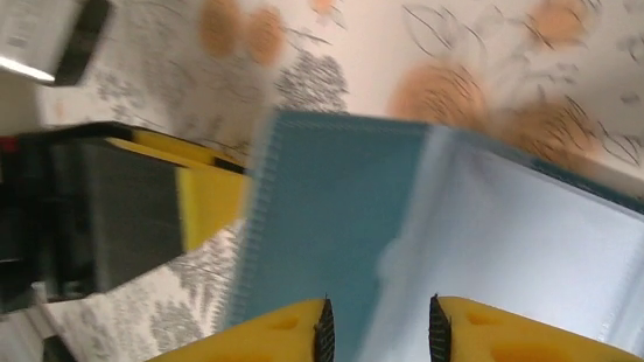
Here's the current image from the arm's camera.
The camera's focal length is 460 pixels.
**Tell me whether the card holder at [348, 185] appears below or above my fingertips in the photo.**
above

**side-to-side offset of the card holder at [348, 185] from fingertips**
left by 10 mm

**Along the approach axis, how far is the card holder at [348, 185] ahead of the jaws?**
about 52 mm

